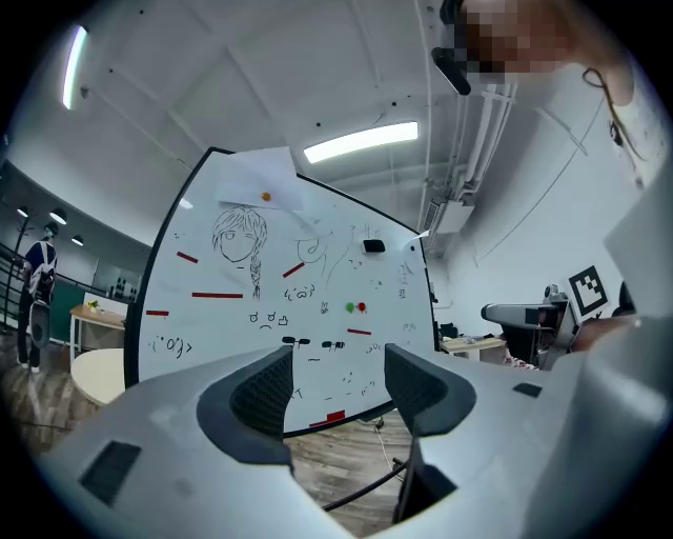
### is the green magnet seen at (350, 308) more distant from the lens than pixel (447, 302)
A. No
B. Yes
A. No

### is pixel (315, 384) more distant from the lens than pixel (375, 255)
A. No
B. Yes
A. No

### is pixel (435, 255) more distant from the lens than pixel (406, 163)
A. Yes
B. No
A. Yes

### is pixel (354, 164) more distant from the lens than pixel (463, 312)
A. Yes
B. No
B. No

